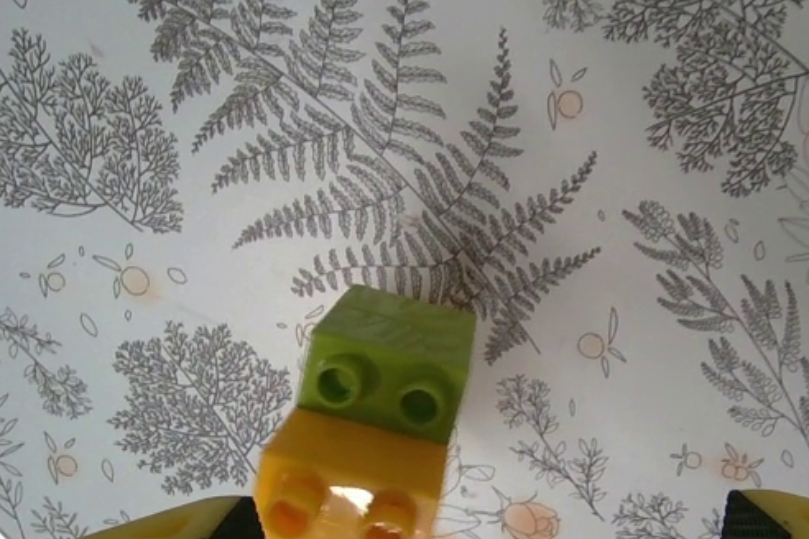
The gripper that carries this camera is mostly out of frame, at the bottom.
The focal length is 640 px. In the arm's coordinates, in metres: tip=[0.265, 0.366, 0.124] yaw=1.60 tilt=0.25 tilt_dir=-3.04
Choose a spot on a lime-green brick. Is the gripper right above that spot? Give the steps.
Lime-green brick: pixel (388, 362)
Going straight down, the gripper lands at: (495, 326)
Error right in the image ≈ -0.025 m
Error up in the image ≈ 0.007 m (measured in the arm's xy plane; from this camera angle, the point appears below the landing spot)
Image right, in the arm's axes = (cos(yaw), sin(yaw)) = (cos(1.60), sin(1.60)) = (-0.029, 1.000)
Image up, in the arm's axes = (-sin(yaw), cos(yaw)) = (-1.000, -0.029)
Move = error right × image right + error up × image up = -0.025 × (-0.029, 1.000) + 0.007 × (-1.000, -0.029) = (-0.006, -0.025) m
Target = tip + move = (0.265, 0.366) + (-0.006, -0.025) = (0.259, 0.341) m
Length of the move = √((-0.006)² + (-0.025)²) = 0.026 m
Lined up (within 0.02 m)? 0.026 ≥ 0.02, so no
